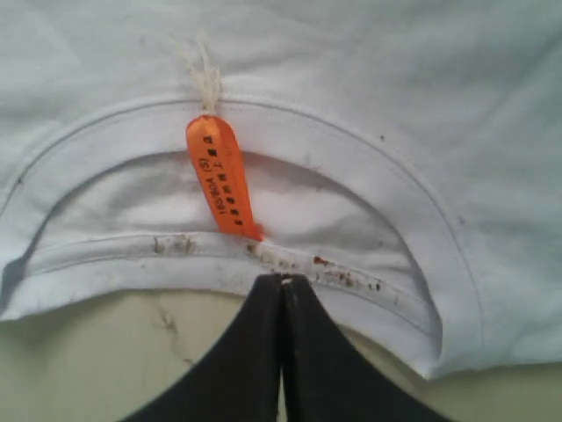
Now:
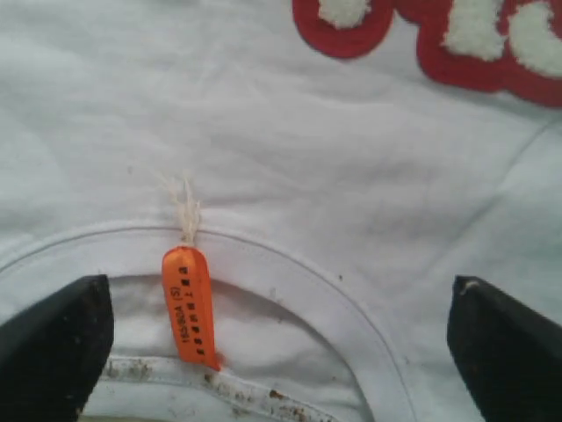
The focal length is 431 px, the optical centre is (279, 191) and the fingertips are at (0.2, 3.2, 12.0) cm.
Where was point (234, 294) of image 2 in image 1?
[267, 165]
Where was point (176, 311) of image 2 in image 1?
[208, 183]
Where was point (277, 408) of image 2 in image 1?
[322, 273]
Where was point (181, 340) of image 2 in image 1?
[218, 212]
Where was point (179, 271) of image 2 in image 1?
[204, 141]
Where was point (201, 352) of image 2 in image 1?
[239, 222]
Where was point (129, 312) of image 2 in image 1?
[165, 190]
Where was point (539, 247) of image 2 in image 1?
out of view
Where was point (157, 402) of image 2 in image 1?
[205, 273]
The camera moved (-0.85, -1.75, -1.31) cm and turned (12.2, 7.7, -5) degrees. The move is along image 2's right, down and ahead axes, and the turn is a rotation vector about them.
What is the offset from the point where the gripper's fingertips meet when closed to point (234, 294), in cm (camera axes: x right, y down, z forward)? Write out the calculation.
Same point in image 1: (267, 165)
Lens distortion: small
Without the rotation = (267, 165) rotated by (-12.2, -7.7, 5) degrees = (206, 254)
Disparity in y = 254 - 294 = -40 px
Pixels from centre = 254 - 191 = 63 px
Depth = (focal length * move down - pixels from centre * move ahead) / disparity = (431 * (-1.75) - 63 * (-1.31)) / (-40) = (-754.25 - (-82.53)) / (-40) = -671.72 / (-40) = 16.8 cm
Right of the camera = (x - centre x) * depth / focal length = (234 - 279) * 16.8 / 431 = -1.8 cm
Down from the camera = (y - centre y) * depth / focal length = (294 - 191) * 16.8 / 431 = 4.0 cm
From the fingertips = (right, down, depth) - fingertips = (-1.8, 4.0, 16.8) - (0.2, 3.2, 12.0) = (-2.0, 0.8, 4.8) cm
Is that point where the fingertips would close? no
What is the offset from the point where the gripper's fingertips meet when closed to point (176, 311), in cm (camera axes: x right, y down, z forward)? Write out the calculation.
Same point in image 1: (208, 183)
Lens distortion: small
Without the rotation = (208, 183) rotated by (-12.2, -7.7, 5) degrees = (142, 268)
Disparity in y = 268 - 311 = -43 px
Pixels from centre = 268 - 191 = 77 px
Depth = (focal length * move down - pixels from centre * move ahead) / disparity = (431 * (-1.75) - 77 * (-1.31)) / (-43) = (-754.25 - (-100.87)) / (-43) = -653.38 / (-43) = 15.2 cm
Right of the camera = (x - centre x) * depth / focal length = (176 - 279) * 15.2 / 431 = -3.6 cm
Down from the camera = (y - centre y) * depth / focal length = (311 - 191) * 15.2 / 431 = 4.2 cm
From the fingertips = (right, down, depth) - fingertips = (-3.6, 4.2, 15.2) - (0.2, 3.2, 12.0) = (-3.8, 1.0, 3.2) cm
Is that point where the fingertips would close? no
